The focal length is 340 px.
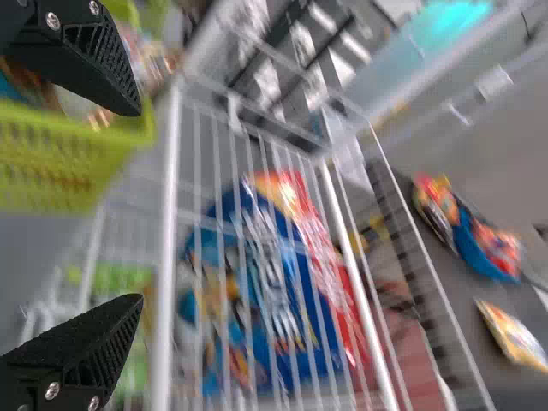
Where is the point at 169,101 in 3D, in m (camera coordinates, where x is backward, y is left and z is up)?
(-0.383, 0.124, 0.117)

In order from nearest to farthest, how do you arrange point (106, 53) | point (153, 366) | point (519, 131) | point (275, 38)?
point (106, 53) → point (153, 366) → point (519, 131) → point (275, 38)

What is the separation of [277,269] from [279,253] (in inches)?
0.76

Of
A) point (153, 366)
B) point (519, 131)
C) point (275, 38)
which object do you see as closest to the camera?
point (153, 366)

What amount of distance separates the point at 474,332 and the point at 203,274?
0.903 meters

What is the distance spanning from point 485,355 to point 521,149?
907mm

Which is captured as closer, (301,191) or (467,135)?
(301,191)

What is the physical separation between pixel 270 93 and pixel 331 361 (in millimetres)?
2493

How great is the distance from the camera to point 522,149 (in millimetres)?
1390

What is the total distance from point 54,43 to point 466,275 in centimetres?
132.3

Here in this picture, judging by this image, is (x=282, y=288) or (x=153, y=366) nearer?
(x=153, y=366)

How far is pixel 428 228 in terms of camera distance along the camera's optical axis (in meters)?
1.186

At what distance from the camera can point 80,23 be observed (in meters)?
0.113

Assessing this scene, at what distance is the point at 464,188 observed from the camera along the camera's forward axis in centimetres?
154.8

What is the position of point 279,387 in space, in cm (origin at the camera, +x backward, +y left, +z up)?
(-36.4, -0.2, -20.0)

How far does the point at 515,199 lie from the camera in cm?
157.8

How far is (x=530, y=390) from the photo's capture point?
984 millimetres

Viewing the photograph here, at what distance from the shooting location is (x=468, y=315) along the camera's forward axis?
1012 millimetres

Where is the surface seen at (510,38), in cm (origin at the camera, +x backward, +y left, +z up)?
(-149.8, -104.3, 74.0)

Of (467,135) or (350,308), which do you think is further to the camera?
(467,135)

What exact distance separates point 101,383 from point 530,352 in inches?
50.98

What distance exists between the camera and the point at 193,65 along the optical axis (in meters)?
0.371

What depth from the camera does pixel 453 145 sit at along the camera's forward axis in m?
1.549
